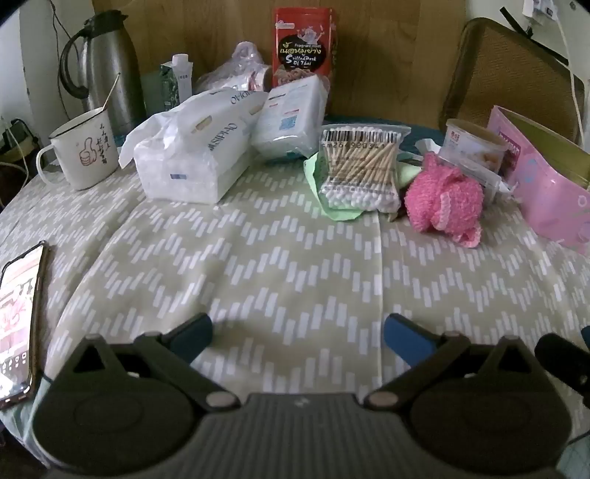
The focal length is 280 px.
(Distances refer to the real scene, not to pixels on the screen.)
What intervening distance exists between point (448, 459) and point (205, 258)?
17.0cm

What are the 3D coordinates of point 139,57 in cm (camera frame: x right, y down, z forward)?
(-32.4, -39.2, 37.1)

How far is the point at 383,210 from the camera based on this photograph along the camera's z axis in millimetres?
197

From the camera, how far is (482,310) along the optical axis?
146 millimetres

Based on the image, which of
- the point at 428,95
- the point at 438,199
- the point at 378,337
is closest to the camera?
the point at 378,337

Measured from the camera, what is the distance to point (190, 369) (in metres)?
0.069

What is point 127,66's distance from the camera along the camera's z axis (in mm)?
324

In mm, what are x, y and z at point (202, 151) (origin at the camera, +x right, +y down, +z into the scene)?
(-75, -77, 188)

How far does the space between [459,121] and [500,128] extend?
0.351 feet

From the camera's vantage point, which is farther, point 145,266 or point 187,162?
point 187,162

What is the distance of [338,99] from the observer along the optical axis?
44.7cm

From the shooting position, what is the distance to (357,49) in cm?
37.5

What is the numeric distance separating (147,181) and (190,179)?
49 mm

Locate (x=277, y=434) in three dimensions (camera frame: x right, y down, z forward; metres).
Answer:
(-0.005, 0.037, 0.047)

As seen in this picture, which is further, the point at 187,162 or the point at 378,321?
the point at 187,162

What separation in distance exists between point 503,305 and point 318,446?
168 millimetres

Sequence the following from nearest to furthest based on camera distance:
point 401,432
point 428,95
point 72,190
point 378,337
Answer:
point 401,432 → point 378,337 → point 72,190 → point 428,95

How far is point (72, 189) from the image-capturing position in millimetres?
251

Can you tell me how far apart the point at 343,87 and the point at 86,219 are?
17.74 inches

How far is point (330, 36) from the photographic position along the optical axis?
0.288 metres

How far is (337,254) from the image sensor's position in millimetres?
179

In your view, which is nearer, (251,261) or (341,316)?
(341,316)

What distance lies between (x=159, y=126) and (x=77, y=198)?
0.512 feet
